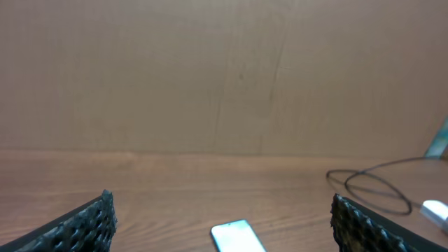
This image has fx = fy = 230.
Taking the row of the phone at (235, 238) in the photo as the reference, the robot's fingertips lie above it.
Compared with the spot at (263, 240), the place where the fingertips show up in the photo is higher.
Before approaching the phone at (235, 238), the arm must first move 20 mm to the right and 280 mm down.
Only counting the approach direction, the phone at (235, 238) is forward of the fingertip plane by 201 mm.
